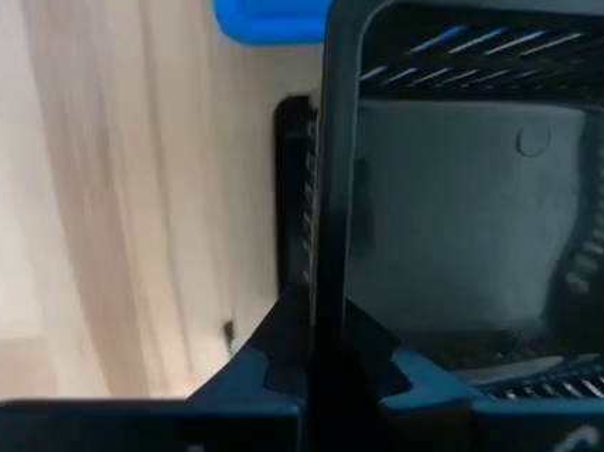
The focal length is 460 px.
Query: For this image, determine the depth of pixel <594, 367>. I need it in millimetres. Number only.
Result: 205
Query: For this image, determine the depth of pixel <541, 185>. I need it in millimetres. Number only.
Result: 184
Query: For this image, determine the depth of pixel <154, 308>. I need it in millimetres. Number only.
Result: 237
Query: For this image, determine the depth of pixel <584, 308>. I need it in millimetres. Number only.
Result: 202
Query: For this image, determine the depth of pixel <536, 125>. I need it in millimetres. Number only.
Result: 177
